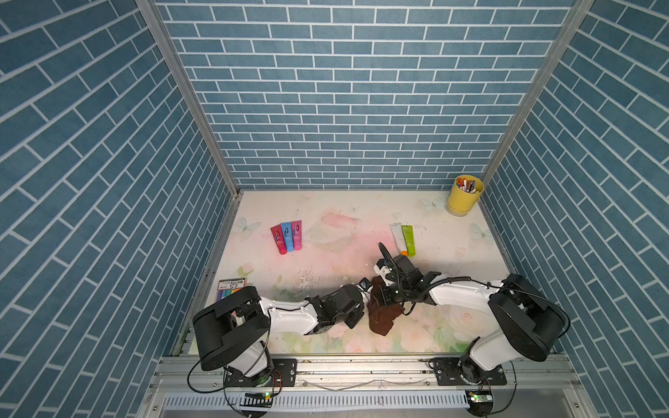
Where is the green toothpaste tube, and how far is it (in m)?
(408, 230), 1.078 m
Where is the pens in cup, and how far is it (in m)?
(468, 185), 1.094 m
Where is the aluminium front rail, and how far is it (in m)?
(348, 375), 0.769 m
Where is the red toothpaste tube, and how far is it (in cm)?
(277, 232), 106.1 cm
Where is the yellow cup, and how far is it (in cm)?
(466, 189), 109.5 cm
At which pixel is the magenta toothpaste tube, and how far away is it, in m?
(296, 226), 1.081 m
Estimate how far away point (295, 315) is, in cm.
55.4
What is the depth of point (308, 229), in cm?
108.6
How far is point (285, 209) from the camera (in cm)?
116.8
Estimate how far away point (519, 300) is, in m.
0.509
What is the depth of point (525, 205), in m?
0.960
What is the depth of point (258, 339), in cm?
45.8
